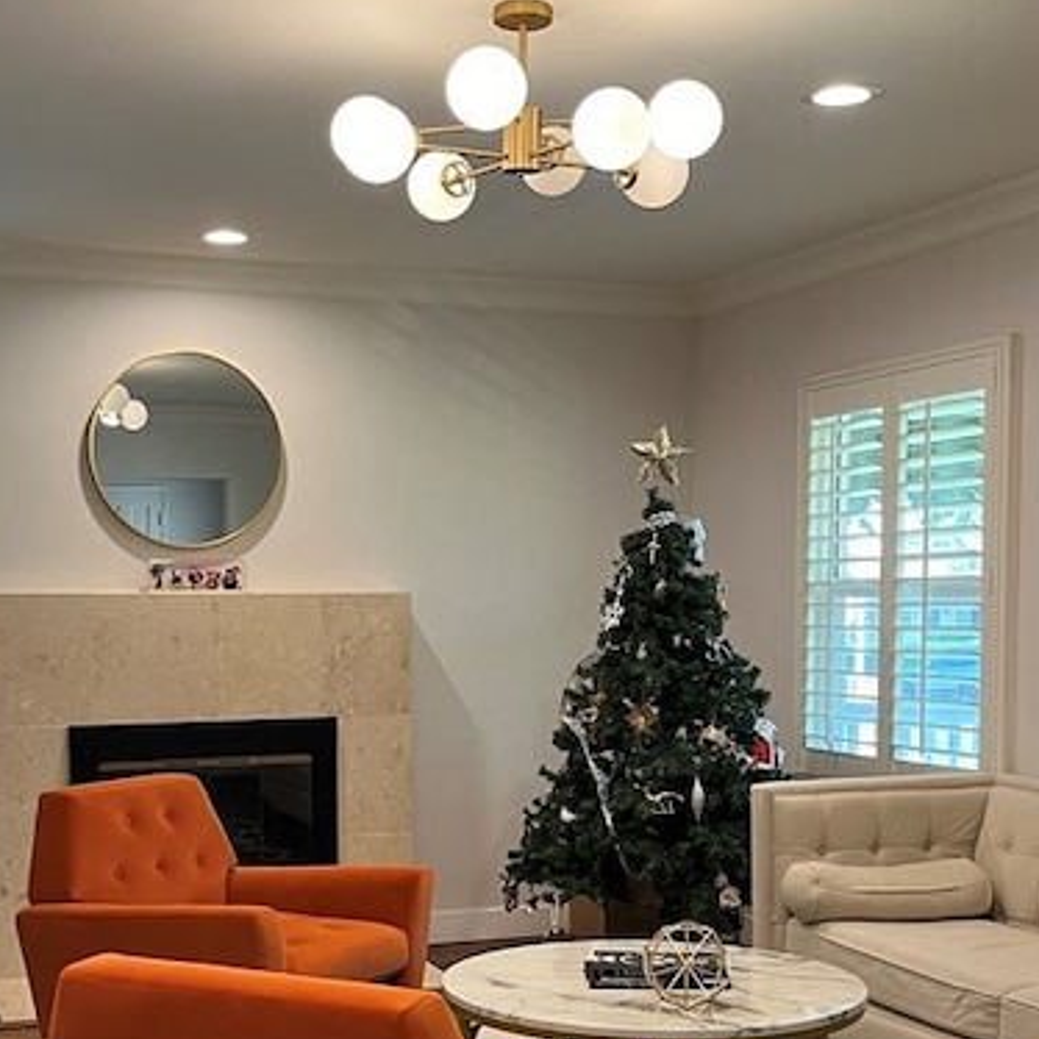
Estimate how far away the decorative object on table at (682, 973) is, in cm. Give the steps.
Edge pixels: (687, 922), (687, 1014)
Actual size ≈ 21.4 cm
Size in the image = 1014 - 922 = 92 px
Focal length ≈ 1770 px
Distance from the camera = focal length * actual size / size in the image = 1770 * 21.4 / 92 = 411.7 cm
